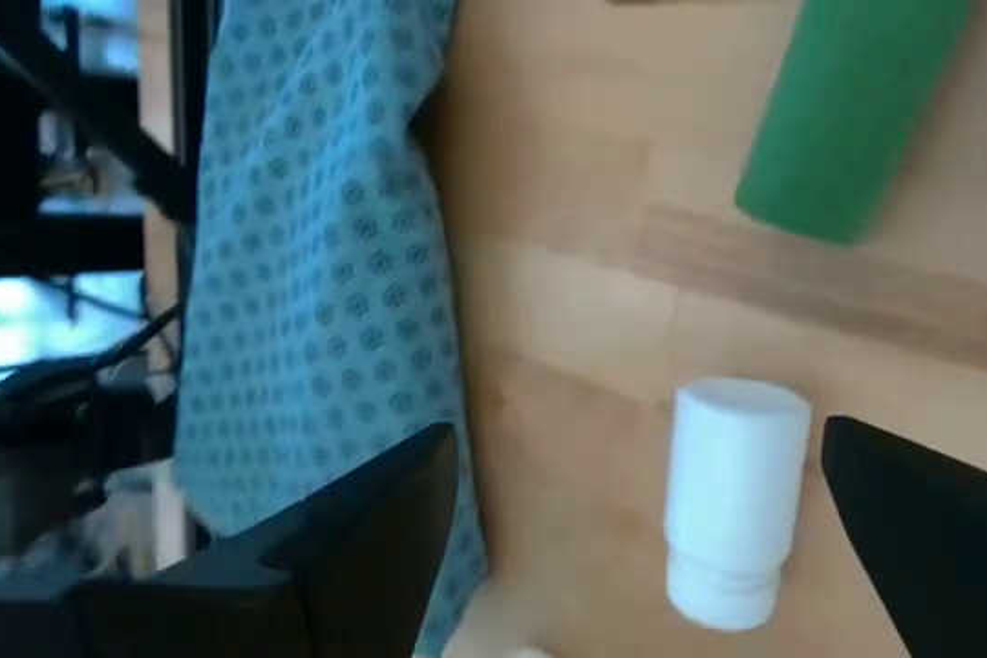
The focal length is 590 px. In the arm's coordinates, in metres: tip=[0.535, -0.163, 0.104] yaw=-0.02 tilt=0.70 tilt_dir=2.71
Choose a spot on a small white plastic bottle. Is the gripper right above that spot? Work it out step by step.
Small white plastic bottle: pixel (733, 494)
Spot straight below the gripper: (799, 375)
Gap right in the picture ~ -0.004 m
Gap up in the picture ~ -0.029 m
Picture right, in the arm's axes = (cos(yaw), sin(yaw)) = (cos(-0.02), sin(-0.02)) = (1.000, -0.020)
Picture up, in the arm's axes = (-sin(yaw), cos(yaw)) = (0.020, 1.000)
Move = gap right * picture right + gap up * picture up = -0.004 * (1.000, -0.020) + (-0.029) * (0.020, 1.000) = (-0.005, -0.029) m
Goal = tip + move = (0.535, -0.163) + (-0.005, -0.029) = (0.530, -0.192) m
Length of the move = sqrt((-0.005)**2 + (-0.029)**2) = 0.029 m
Lined up (within 0.02 m)? 0.029 >= 0.02, so no
